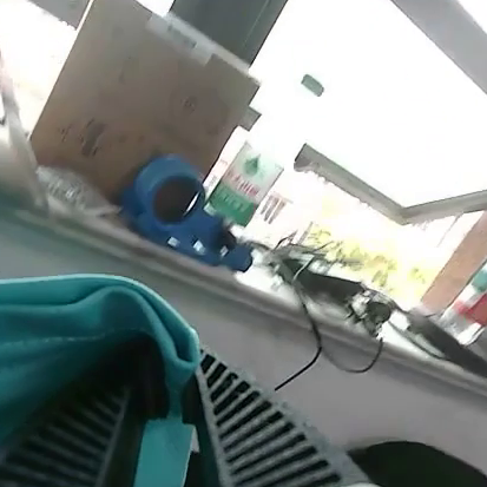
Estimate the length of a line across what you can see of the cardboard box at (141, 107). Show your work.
Physical span ≈ 24.1 cm
Opposite edges: (99, 187), (186, 24)
Apparent span = √((186 - 99)² + (187 - 24)²) = 185 px
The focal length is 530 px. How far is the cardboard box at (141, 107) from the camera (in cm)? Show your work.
Distance = focal length × physical span / apparent span = 530 × 24.1 / 185 = 69.0 cm
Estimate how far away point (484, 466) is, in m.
1.12
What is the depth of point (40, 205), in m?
0.60
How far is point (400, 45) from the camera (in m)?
1.33
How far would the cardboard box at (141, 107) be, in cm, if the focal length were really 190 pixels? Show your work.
Distance = focal length × physical span / apparent span = 190 × 24.1 / 185 = 24.8 cm
